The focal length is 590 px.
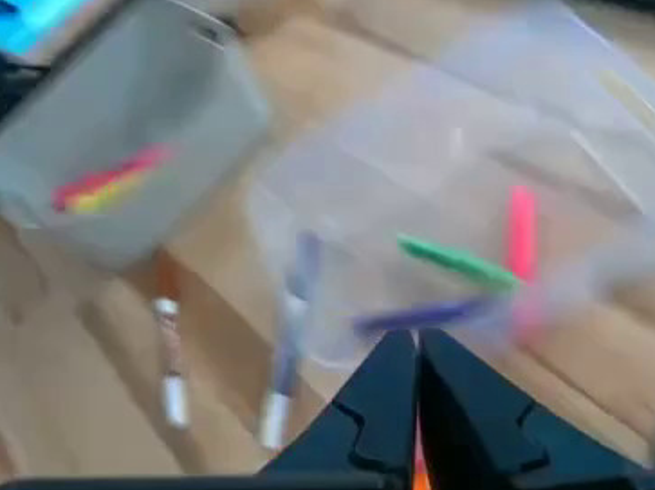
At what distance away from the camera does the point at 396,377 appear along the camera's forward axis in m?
0.08

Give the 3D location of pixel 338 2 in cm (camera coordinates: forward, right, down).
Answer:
(51.4, 1.0, -21.2)

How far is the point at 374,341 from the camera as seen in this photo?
1.102 ft

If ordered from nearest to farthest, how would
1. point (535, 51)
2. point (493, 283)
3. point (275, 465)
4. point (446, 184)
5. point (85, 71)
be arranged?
1. point (275, 465)
2. point (493, 283)
3. point (446, 184)
4. point (535, 51)
5. point (85, 71)

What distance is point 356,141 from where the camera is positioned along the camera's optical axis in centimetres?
42.1

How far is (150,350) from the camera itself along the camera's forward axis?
0.40m

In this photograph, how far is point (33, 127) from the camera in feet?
1.53

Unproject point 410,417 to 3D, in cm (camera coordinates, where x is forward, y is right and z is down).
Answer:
(7.1, 1.0, 2.1)

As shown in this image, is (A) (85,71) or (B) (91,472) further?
(A) (85,71)

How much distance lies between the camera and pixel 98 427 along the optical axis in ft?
1.27

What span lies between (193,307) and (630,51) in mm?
333

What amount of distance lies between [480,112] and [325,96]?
0.13 metres

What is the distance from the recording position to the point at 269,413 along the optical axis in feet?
1.09

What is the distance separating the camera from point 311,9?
0.53 m

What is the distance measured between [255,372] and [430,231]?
0.14 m

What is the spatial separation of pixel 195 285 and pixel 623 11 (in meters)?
0.34

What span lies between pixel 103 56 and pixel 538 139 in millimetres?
339

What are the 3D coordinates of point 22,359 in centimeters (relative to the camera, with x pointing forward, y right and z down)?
(44.9, -22.8, 8.6)

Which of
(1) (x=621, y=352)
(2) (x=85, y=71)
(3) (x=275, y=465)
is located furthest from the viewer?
(2) (x=85, y=71)

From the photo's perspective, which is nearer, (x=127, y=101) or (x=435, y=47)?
(x=435, y=47)

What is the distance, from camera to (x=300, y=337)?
358 millimetres

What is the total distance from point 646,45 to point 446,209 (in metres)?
0.17

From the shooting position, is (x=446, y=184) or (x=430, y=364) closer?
(x=430, y=364)
